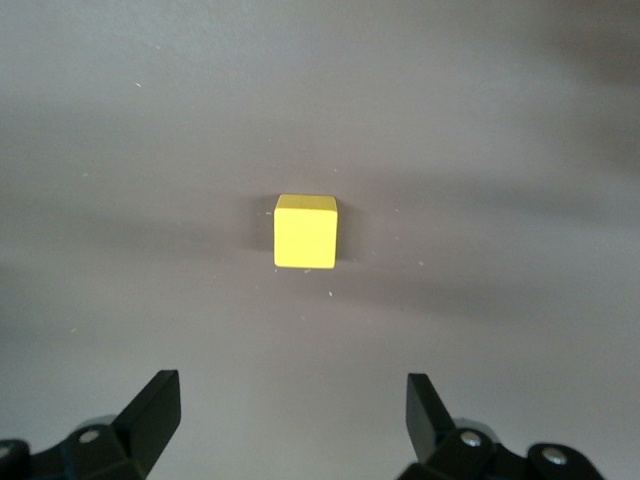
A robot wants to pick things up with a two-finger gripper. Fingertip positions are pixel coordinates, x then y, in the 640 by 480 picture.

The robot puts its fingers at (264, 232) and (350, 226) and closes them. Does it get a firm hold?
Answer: Yes

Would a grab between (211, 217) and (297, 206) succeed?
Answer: No

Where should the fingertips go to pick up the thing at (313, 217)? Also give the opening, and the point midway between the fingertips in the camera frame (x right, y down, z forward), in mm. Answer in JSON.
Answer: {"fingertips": [[267, 226], [347, 228]], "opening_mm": 71, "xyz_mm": [-13, -12, 342]}

